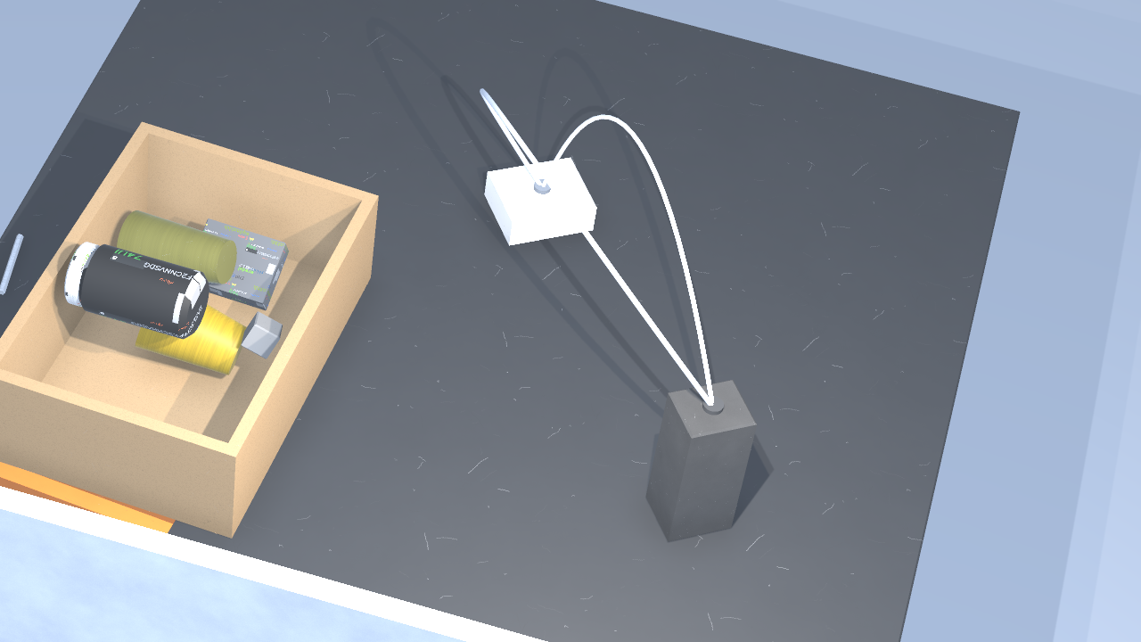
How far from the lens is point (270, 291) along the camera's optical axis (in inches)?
114.84

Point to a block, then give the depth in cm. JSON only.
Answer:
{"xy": [261, 335], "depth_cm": 279.1}

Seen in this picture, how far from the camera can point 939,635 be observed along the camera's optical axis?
3549 mm

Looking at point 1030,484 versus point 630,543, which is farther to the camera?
point 1030,484

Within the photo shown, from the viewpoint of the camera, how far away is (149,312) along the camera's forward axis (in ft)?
8.971

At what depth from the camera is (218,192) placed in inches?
115.89

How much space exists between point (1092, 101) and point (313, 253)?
1.713 metres

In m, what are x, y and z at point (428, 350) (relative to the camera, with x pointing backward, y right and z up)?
(-2.919, -0.146, -0.031)

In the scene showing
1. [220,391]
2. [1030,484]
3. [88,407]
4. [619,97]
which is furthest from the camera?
[1030,484]

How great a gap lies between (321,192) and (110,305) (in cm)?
27.0

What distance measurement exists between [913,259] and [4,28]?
5.269 feet

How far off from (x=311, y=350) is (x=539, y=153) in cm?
45.3

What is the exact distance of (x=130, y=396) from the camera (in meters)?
2.825

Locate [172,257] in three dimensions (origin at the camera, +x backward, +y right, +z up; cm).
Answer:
(-287.7, -40.3, 6.4)

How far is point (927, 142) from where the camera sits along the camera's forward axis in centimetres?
323.1

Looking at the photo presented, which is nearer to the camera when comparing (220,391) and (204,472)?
(204,472)

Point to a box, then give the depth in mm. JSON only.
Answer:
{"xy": [250, 265], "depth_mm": 2912}

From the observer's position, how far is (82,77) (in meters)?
4.060

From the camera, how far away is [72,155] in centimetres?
305.2
